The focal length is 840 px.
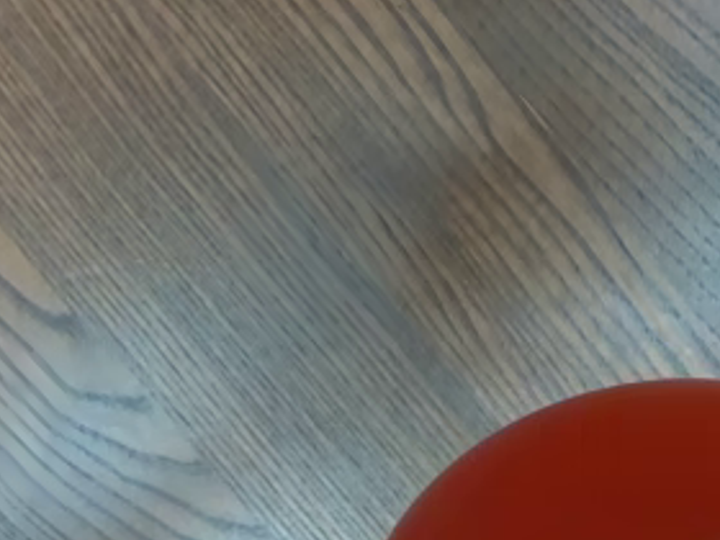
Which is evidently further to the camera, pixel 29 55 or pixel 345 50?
pixel 29 55

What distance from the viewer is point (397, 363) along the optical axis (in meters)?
0.28

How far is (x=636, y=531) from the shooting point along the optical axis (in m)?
0.07

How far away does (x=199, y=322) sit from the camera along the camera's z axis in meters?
0.29

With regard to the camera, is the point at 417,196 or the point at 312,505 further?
the point at 312,505

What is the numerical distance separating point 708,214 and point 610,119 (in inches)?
1.65

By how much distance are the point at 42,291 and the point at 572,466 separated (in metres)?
0.26

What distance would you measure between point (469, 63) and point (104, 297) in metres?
0.15

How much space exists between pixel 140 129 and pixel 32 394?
10.6 cm

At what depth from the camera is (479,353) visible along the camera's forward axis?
0.27 m

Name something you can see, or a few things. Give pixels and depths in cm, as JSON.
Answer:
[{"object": "bench", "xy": [91, 155], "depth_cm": 28.9}]

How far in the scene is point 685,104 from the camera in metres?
0.25

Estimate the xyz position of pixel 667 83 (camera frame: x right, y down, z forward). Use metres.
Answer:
(0.092, -0.056, 0.249)

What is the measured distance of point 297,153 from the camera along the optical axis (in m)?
0.28

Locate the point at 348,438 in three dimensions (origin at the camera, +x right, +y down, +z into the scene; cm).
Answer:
(-0.4, 5.8, 28.7)

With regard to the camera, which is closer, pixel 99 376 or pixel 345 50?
pixel 345 50

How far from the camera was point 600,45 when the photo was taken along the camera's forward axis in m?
0.25

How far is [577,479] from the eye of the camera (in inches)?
3.06
